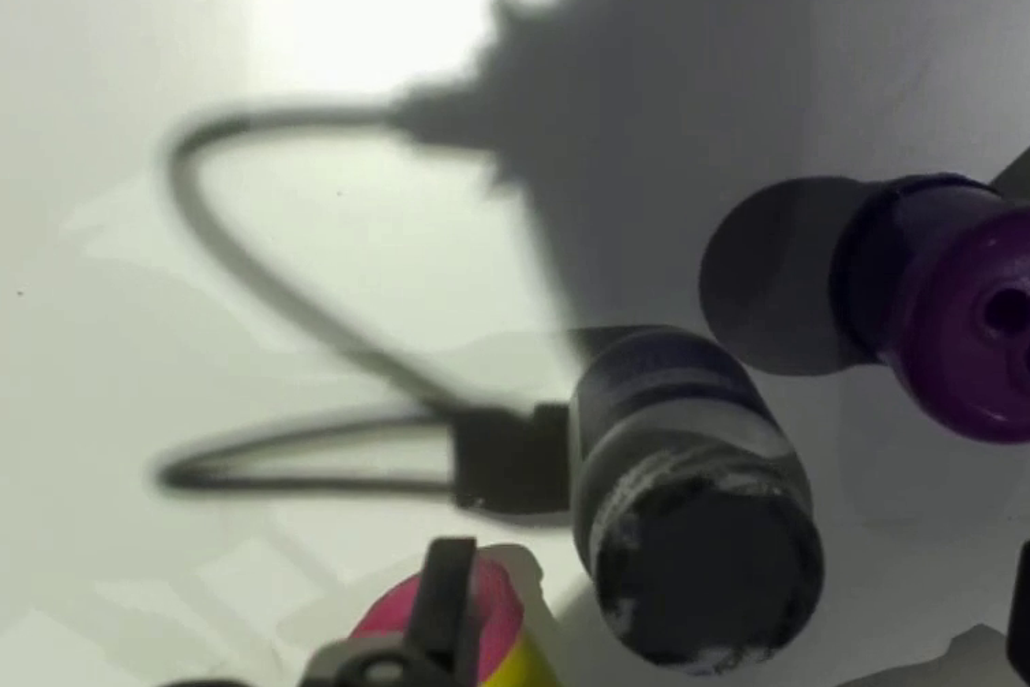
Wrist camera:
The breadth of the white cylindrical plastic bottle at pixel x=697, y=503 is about 0.044 metres.
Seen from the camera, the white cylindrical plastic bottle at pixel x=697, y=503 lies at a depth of 0.166 metres.
